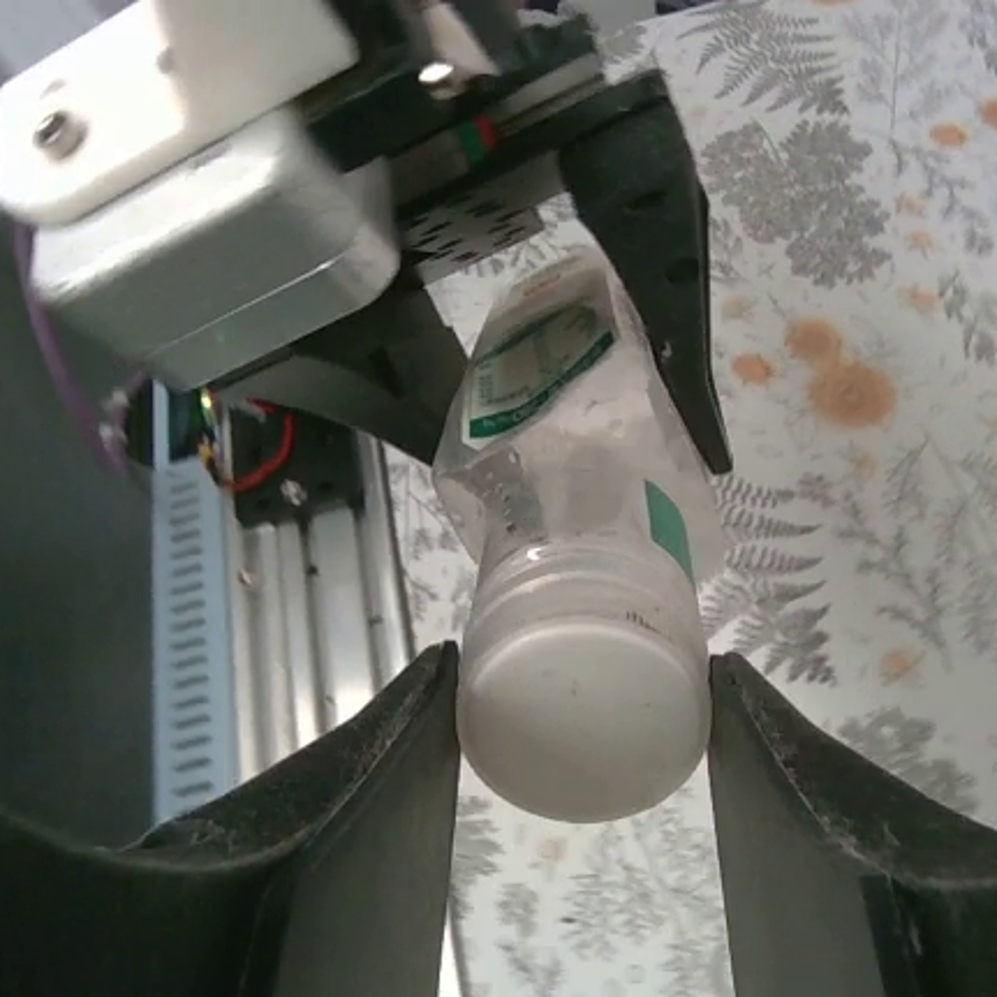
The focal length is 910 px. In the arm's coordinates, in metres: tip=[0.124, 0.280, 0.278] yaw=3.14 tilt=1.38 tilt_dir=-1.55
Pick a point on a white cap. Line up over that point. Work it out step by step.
White cap: pixel (581, 706)
Spot straight below the gripper: (588, 668)
Gap right in the image ≈ 0.000 m
Gap up in the image ≈ -0.011 m
Image right, in the arm's axes = (cos(yaw), sin(yaw)) = (cos(3.14), sin(3.14)) = (-1.000, 0.002)
Image up, in the arm's axes = (-sin(yaw), cos(yaw)) = (-0.002, -1.000)
Move = gap right * image right + gap up * image up = 0.000 * (-1.000, 0.002) + (-0.011) * (-0.002, -1.000) = (0.000, 0.011) m
Target = tip + move = (0.124, 0.280) + (0.000, 0.011) = (0.124, 0.291) m
Distance to move = sqrt(0.000^2 + 0.011^2) = 0.011 m
Already lined up (within 0.02 m)? 0.011 < 0.02, so yes
